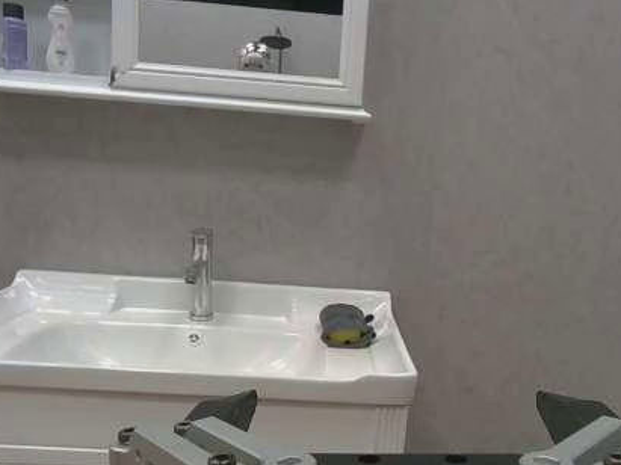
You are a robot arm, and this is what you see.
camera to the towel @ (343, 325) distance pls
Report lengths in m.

From where the picture was taken, the towel @ (343, 325) is about 1.144 m away.

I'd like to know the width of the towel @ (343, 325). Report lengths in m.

The estimated width of the towel @ (343, 325) is 0.103 m.

